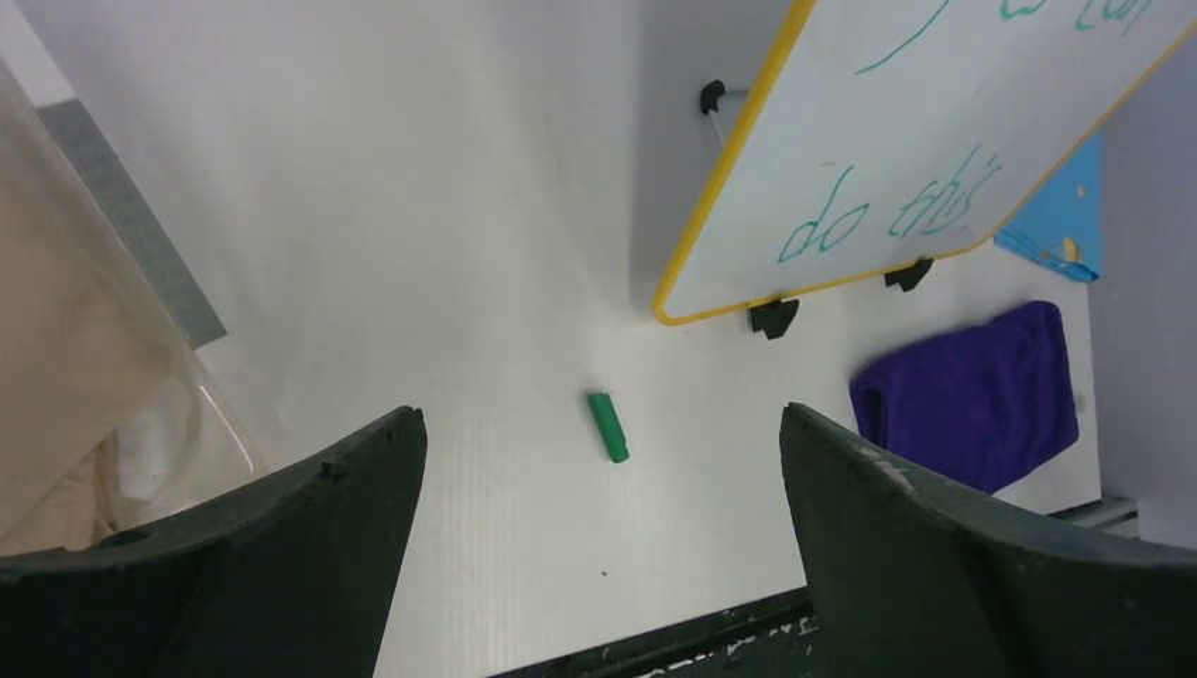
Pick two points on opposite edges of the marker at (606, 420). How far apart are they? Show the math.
Actual span: about 4.3 cm
Edge pixels: (596, 391), (621, 461)
Span in pixels = sqrt((621 - 596)^2 + (461 - 391)^2) = 74 px
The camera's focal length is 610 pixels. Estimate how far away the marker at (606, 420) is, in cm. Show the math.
Depth = focal length * actual span / span in pixels = 610 * 4.3 / 74 = 35.4 cm
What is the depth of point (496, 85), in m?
0.329
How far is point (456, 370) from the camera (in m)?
0.312
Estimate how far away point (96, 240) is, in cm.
18.2
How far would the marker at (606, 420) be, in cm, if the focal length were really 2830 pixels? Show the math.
Depth = focal length * actual span / span in pixels = 2830 * 4.3 / 74 = 164.4 cm
